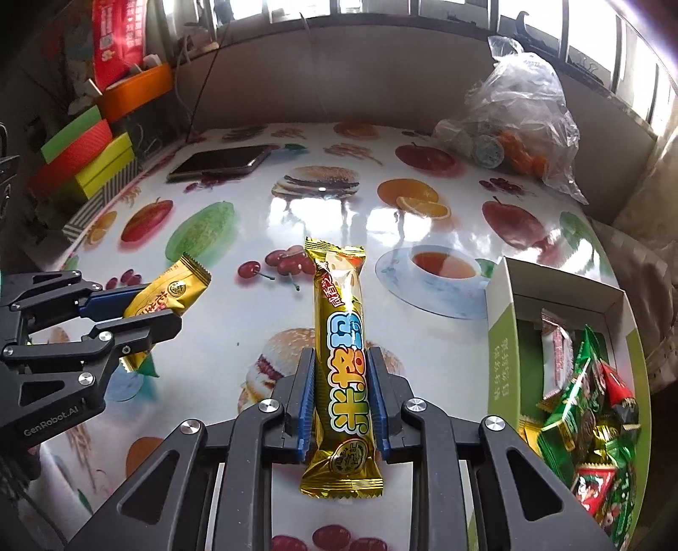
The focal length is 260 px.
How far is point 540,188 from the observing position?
0.887ft

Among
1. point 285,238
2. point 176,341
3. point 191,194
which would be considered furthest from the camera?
point 191,194

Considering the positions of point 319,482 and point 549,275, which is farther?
point 549,275

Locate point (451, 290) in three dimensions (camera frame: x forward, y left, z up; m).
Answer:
(0.178, -0.083, -0.001)

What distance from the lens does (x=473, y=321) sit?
0.531ft

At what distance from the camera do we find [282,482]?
0.109m

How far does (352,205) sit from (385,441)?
0.213 m

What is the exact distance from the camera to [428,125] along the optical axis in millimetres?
377

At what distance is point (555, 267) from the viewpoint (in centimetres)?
18.6

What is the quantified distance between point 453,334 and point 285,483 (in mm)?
136

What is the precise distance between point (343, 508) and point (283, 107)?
0.578 m

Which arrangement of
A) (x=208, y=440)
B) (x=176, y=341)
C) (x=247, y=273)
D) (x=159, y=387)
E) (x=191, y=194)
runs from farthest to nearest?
(x=191, y=194)
(x=247, y=273)
(x=176, y=341)
(x=159, y=387)
(x=208, y=440)

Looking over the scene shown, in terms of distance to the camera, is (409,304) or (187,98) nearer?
(409,304)

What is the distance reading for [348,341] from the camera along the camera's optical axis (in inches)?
4.33

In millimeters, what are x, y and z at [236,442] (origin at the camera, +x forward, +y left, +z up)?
(60, 29, -44)

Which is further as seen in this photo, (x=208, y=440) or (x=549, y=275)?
(x=549, y=275)

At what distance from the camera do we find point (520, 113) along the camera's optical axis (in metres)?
0.211

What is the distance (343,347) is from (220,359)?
0.311ft

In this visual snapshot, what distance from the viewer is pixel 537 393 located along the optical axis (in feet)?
0.403

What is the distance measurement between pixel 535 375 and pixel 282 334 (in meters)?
0.174

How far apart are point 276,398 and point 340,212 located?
18.8cm

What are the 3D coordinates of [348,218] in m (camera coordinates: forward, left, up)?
(0.230, -0.010, 0.063)

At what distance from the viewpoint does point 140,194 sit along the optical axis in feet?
1.026
